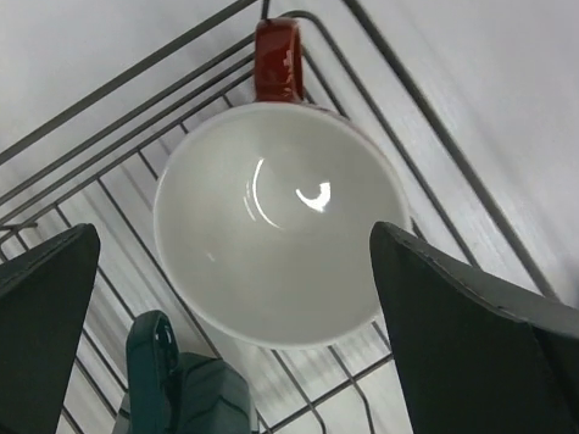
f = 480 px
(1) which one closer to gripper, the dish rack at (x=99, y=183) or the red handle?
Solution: The answer is the red handle.
